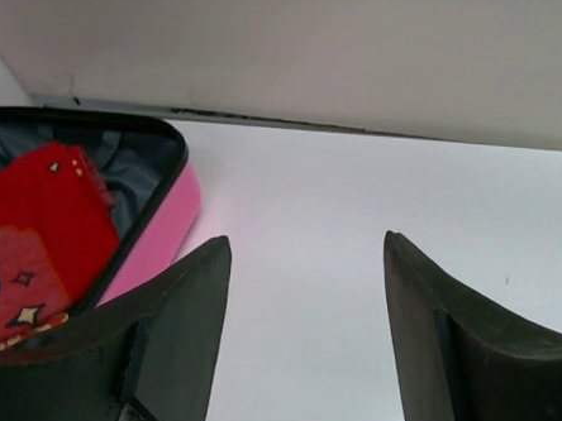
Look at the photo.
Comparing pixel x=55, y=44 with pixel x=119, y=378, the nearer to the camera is pixel x=119, y=378.
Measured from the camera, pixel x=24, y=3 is 31 inches away.
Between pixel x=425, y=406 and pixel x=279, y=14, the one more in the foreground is pixel x=425, y=406.
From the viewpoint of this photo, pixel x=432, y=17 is 23 inches away.
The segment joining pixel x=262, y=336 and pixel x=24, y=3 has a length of 25 inches.
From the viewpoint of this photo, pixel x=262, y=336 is 21 inches away.
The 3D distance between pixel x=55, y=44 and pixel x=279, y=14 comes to 16 inches.
